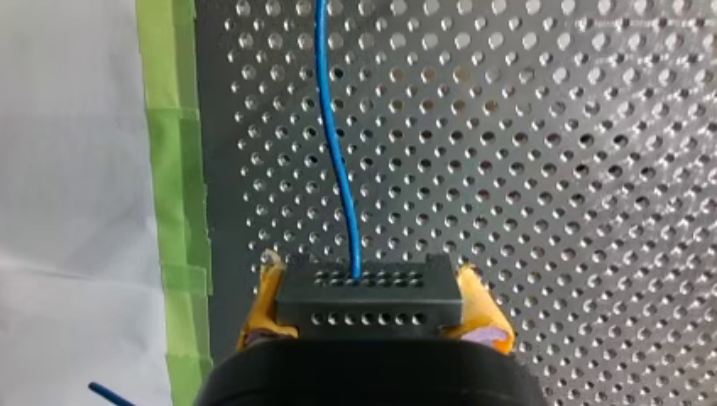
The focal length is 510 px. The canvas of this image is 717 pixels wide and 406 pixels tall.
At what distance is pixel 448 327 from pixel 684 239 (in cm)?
29.8

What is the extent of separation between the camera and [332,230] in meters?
0.378

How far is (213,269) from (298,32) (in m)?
0.196

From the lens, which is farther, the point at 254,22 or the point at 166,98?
the point at 166,98

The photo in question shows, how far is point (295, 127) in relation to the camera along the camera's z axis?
0.352m

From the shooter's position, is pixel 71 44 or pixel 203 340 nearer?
pixel 71 44

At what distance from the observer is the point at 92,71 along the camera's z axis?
0.367 m

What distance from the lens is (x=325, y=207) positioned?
14.62 inches

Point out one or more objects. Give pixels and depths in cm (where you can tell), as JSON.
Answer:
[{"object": "black connector", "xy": [369, 313], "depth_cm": 11.0}, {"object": "blue cable", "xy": [339, 153]}]

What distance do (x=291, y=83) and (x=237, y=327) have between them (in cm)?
20.9

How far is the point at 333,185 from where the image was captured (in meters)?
0.363

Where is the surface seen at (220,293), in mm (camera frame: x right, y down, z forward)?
(-115, 62, 417)

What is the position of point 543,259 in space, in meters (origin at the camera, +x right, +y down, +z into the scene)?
(0.129, 0.030, 0.358)

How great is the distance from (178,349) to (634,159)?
386mm

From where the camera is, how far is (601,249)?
1.144ft

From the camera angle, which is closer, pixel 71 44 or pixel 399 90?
pixel 399 90

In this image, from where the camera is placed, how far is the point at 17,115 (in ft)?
1.302

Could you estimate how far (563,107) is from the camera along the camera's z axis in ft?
1.049
